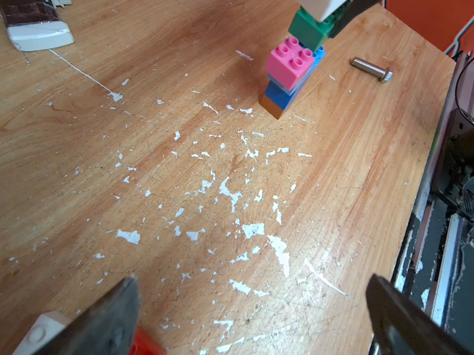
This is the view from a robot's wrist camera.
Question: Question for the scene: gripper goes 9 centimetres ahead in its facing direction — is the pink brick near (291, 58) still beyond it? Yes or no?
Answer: Yes

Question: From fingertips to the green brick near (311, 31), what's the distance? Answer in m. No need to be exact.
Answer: 0.19 metres.

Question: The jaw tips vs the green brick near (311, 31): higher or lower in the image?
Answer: The jaw tips are lower in the image.

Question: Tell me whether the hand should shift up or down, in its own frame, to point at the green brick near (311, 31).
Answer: Go up.

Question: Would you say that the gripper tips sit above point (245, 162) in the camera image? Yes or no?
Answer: No.

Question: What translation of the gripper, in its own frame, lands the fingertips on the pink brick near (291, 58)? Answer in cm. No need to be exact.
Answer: Shift 4 centimetres right, 7 centimetres up and 16 centimetres forward.

